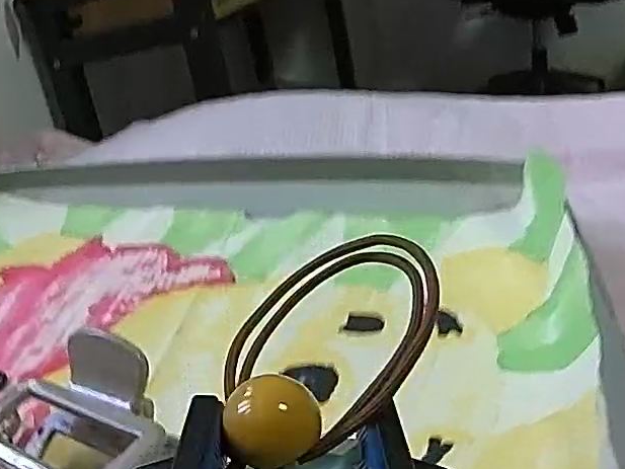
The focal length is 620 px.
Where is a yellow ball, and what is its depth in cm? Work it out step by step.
Location: (269, 416)
Opposite edges: (237, 455), (305, 387)
Size in the image = √((305 - 237)² + (455 - 387)²) = 96 px
Real size ≈ 1.7 cm
Distance from the camera = focal length × real size / size in the image = 620 × 1.7 / 96 = 11.0 cm
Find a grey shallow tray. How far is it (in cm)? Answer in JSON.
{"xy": [269, 188], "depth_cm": 34.4}
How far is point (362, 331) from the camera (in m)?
0.25
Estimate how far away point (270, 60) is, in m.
2.13
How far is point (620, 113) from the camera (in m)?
0.47
